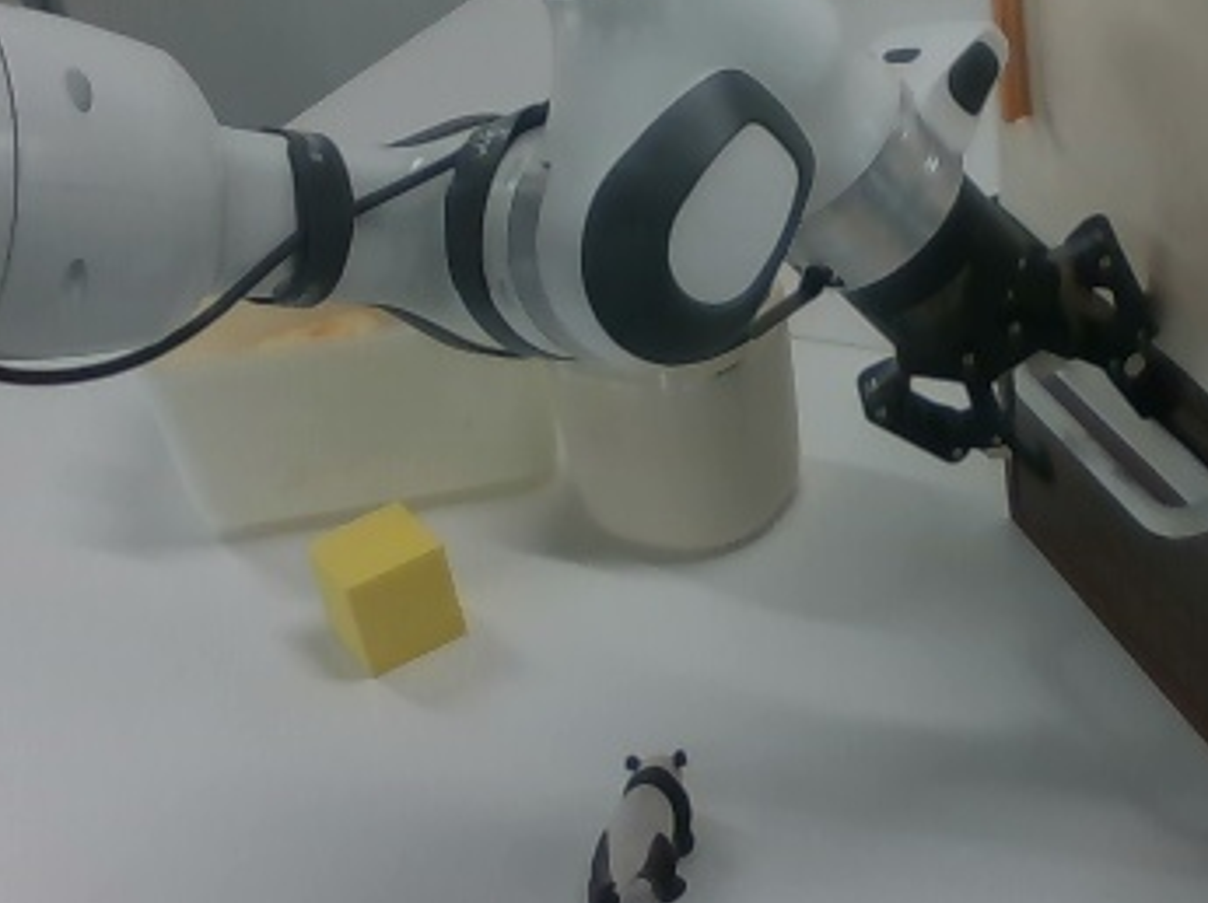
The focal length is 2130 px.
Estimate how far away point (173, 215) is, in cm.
63.5
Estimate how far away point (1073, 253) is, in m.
0.930
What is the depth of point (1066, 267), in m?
0.933
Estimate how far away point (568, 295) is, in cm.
77.7
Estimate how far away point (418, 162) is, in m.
0.840
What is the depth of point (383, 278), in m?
0.832
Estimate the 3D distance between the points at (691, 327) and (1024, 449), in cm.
26.5
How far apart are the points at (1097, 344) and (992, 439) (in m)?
0.067
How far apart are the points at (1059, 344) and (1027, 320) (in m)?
0.024
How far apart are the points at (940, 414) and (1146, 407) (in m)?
0.096
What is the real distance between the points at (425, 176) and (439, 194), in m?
0.011
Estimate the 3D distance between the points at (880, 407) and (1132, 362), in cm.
11.9
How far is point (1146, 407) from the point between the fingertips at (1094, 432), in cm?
3.2
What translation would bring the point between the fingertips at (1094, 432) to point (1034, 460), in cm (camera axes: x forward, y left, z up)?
-0.8, 2.9, -1.3
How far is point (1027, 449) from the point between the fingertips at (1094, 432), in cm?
3.6
